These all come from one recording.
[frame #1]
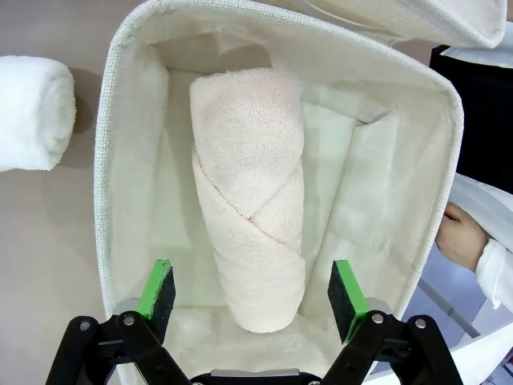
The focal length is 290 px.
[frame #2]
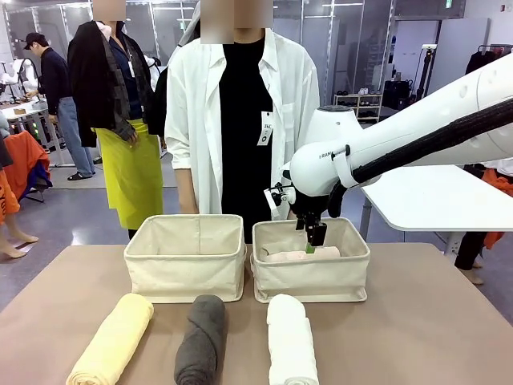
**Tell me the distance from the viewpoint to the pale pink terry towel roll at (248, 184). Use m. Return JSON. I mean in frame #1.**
{"estimate_m": 0.183}

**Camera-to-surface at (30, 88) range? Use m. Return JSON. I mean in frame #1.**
{"estimate_m": 0.130}

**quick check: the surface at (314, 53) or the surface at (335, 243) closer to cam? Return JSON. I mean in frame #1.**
{"estimate": "surface at (314, 53)"}

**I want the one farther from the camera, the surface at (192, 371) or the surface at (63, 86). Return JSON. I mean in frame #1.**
{"estimate": "surface at (192, 371)"}

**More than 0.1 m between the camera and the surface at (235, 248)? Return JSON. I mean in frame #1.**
{"estimate": true}

